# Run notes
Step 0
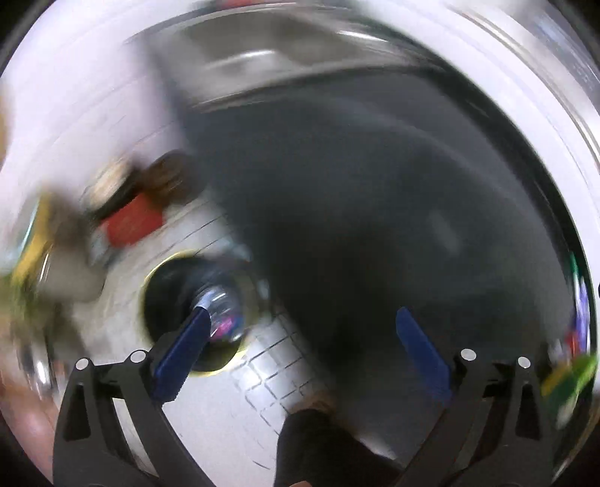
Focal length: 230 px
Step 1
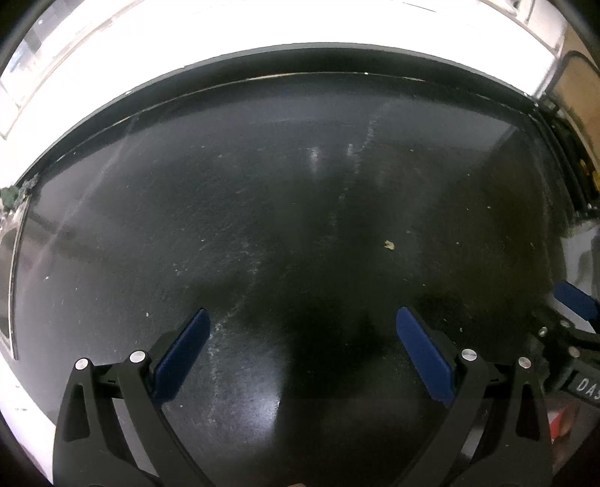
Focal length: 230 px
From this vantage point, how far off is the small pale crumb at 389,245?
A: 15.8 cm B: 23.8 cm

A: 15.8 cm

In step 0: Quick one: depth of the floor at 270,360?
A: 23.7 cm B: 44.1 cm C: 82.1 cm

C: 82.1 cm

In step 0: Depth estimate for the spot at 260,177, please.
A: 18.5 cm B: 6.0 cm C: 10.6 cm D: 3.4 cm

A: 18.5 cm

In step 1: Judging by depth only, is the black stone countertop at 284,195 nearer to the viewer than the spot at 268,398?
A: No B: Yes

A: No

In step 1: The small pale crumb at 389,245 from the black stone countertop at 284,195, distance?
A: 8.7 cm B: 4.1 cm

A: 8.7 cm

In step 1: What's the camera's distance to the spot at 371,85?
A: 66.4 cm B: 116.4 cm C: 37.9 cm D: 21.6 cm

D: 21.6 cm

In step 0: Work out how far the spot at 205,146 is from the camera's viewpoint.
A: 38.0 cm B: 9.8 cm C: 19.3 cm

C: 19.3 cm

